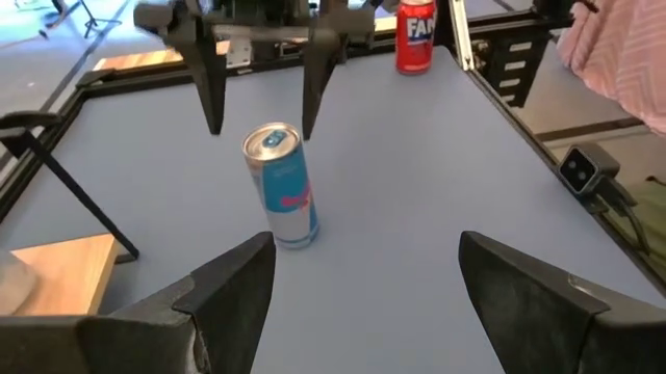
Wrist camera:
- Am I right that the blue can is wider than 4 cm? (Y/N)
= Y
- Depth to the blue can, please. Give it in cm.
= 31.8
